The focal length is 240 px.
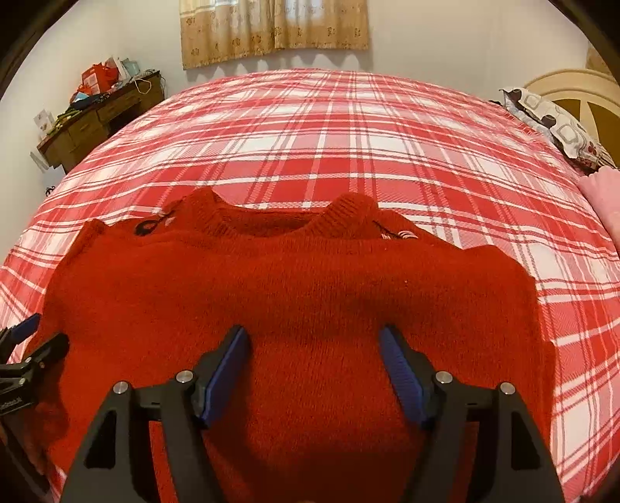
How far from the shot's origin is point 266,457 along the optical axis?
3.15 inches

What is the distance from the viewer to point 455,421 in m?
0.05

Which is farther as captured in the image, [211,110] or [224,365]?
[211,110]

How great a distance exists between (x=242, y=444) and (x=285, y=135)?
328 mm

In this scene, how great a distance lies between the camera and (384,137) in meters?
0.27

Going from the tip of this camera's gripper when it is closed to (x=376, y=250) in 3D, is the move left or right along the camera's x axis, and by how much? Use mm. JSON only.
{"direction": "right", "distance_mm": 37}

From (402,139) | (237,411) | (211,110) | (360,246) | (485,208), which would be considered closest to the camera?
(237,411)

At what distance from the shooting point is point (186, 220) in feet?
0.57

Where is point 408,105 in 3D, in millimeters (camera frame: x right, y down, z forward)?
(208, -349, 396)

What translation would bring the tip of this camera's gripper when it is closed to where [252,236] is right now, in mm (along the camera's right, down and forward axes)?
(-42, -56, 27)

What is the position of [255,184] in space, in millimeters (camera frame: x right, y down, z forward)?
(-55, -79, 216)

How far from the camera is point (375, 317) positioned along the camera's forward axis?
4.45 inches

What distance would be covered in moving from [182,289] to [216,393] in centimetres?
7.7

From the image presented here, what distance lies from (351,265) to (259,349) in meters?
0.07

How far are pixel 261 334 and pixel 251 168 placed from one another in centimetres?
18.9

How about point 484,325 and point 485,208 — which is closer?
point 484,325

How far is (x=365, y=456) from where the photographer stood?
7.9cm

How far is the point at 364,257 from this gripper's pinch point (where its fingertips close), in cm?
5.0

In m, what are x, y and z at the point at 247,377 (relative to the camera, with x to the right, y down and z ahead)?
(-0.031, 0.052, 0.100)

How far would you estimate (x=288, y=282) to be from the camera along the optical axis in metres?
0.12

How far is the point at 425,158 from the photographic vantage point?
0.785 feet

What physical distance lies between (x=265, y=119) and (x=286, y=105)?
9.5cm

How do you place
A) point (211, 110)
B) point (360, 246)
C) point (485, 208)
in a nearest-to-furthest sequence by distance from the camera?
point (360, 246)
point (485, 208)
point (211, 110)

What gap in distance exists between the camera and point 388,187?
202mm

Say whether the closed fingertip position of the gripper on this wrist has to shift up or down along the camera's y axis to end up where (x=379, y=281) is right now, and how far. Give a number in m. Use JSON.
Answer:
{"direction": "up", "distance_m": 0.028}

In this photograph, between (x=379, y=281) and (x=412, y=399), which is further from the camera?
(x=379, y=281)

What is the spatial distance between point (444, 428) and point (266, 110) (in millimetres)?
484
